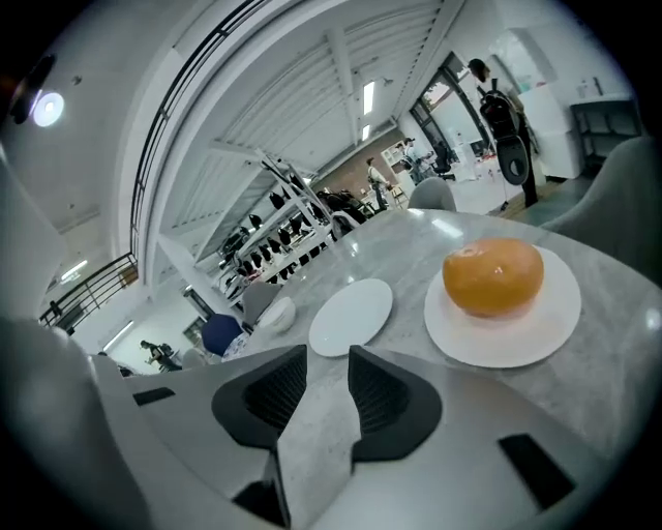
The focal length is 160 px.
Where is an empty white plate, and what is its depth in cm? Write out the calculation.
Pixel: (353, 316)
Endpoints: (316, 353), (386, 283)
Span in pixels = √((386 − 316)² + (353 − 283)²) = 99 px
True span ≈ 15.2 cm
Distance = focal length × true span ÷ span in pixels = 160 × 15.2 ÷ 99 = 24.6 cm
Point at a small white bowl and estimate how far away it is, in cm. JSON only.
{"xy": [277, 314], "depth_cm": 34.1}
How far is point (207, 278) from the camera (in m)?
2.060
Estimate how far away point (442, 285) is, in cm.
16.1
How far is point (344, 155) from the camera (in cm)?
432.7
